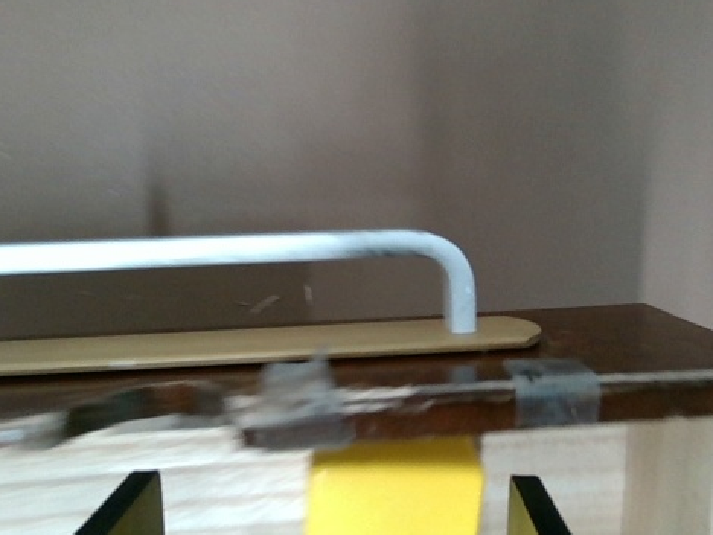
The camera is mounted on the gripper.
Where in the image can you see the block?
[392, 529]

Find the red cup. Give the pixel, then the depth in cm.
No red cup in view, so I can't say.

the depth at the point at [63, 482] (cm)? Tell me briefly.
20.7 cm.

